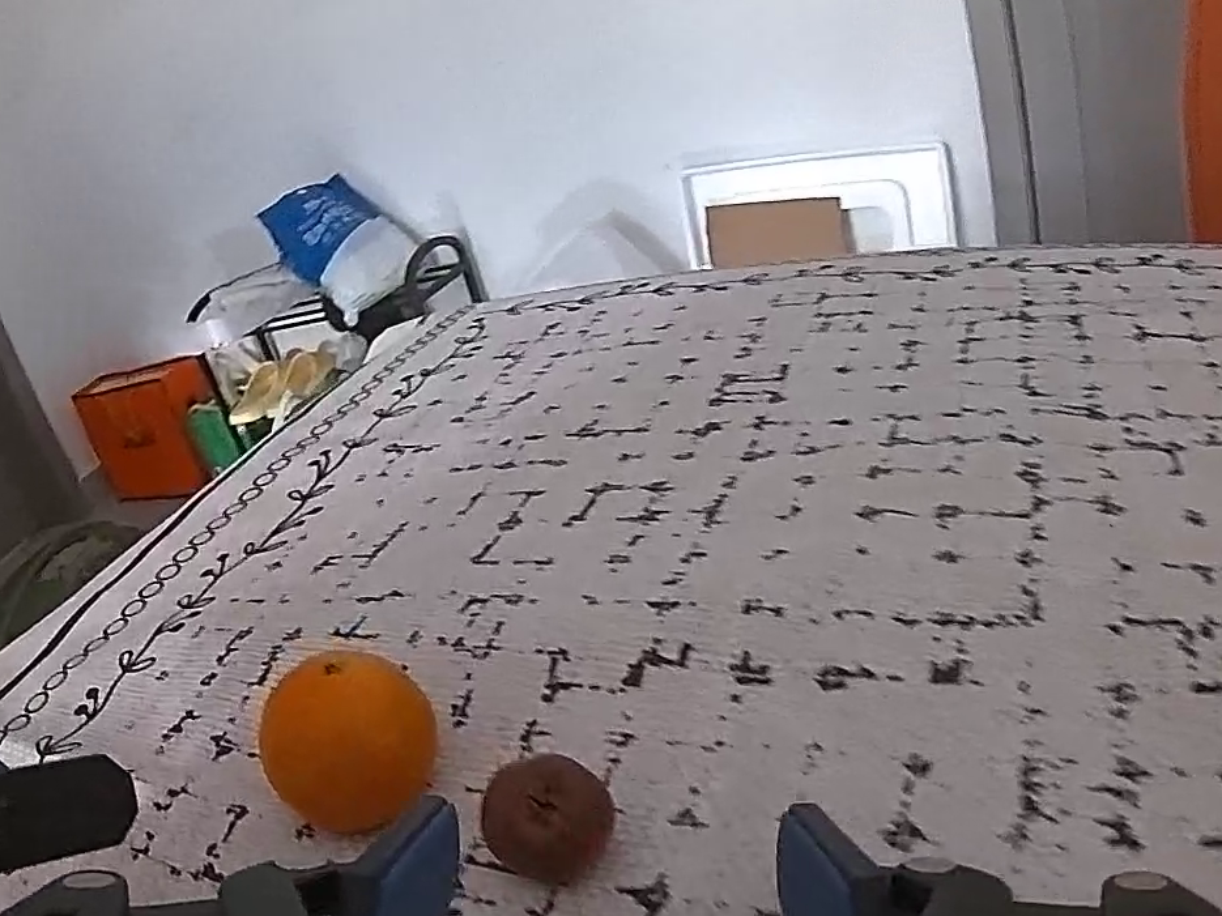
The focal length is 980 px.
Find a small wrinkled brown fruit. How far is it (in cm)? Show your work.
Position in the image: (548, 816)
Opposite edges: (482, 795), (609, 840)
Apparent size = √((609 − 482)² + (840 − 795)²) = 135 px
Physical size ≈ 2.6 cm
Depth = focal length × physical size ÷ apparent size = 980 × 2.6 ÷ 135 = 18.9 cm
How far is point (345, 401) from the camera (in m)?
0.454
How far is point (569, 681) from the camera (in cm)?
23.6
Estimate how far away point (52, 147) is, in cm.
199.8
